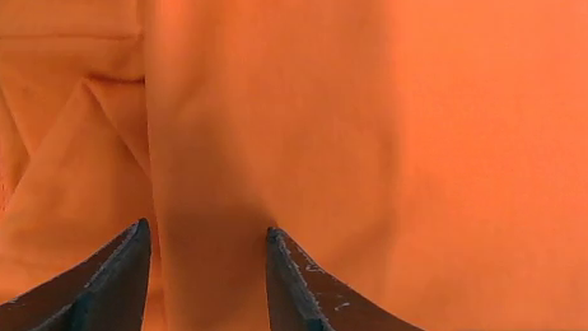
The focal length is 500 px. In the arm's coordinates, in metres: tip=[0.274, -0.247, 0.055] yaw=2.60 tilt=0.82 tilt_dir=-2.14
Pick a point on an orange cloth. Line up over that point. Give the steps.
Orange cloth: pixel (377, 64)
Spot straight below the gripper: (207, 234)
Offset right in the image ≈ 0.053 m
Offset up in the image ≈ 0.054 m
Image right, in the arm's axes = (cos(yaw), sin(yaw)) = (cos(2.60), sin(2.60)) = (-0.857, 0.516)
Image up, in the arm's axes = (-sin(yaw), cos(yaw)) = (-0.516, -0.857)
Move = offset right · image right + offset up · image up = 0.053 · (-0.857, 0.516) + 0.054 · (-0.516, -0.857) = (-0.073, -0.019) m
Target = tip + move = (0.274, -0.247) + (-0.073, -0.019) = (0.201, -0.266) m
Distance to move = √((-0.073)² + (-0.019)²) = 0.075 m
Lined up before the move (within 0.02 m)? 0.075 ≥ 0.02, so no
